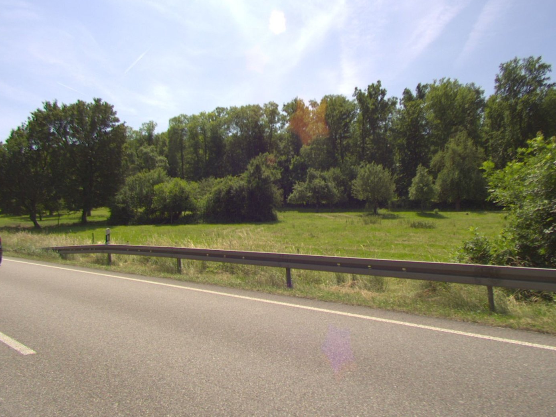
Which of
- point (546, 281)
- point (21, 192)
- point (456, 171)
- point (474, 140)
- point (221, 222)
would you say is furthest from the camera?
point (474, 140)

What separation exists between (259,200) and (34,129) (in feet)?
118

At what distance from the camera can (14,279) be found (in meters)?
10.7

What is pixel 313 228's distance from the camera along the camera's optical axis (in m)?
42.2

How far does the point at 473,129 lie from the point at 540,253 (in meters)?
78.4

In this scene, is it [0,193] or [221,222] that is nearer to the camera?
[221,222]

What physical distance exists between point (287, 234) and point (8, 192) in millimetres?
44465

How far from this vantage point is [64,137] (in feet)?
180

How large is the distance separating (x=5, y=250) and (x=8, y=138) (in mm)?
58133

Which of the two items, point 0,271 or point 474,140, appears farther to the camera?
point 474,140

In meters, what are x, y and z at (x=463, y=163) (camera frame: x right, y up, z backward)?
(31.78, 7.52, -68.67)

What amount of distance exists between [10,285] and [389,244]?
891 inches

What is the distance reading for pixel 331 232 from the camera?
3562 cm

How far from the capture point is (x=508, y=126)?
76.3m

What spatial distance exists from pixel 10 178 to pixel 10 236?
50.1 metres

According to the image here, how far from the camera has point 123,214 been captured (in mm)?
53913

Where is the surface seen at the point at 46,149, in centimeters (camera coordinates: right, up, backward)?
(-3283, 820, -5664)

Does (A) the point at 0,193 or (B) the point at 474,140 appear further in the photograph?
(B) the point at 474,140

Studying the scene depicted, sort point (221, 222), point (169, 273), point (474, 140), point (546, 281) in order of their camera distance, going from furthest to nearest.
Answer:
point (474, 140)
point (221, 222)
point (169, 273)
point (546, 281)

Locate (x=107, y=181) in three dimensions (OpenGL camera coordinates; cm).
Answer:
(-2498, 385, -5838)

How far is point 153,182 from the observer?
184 feet

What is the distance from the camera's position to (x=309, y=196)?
6808 cm

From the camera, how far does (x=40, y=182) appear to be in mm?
55350
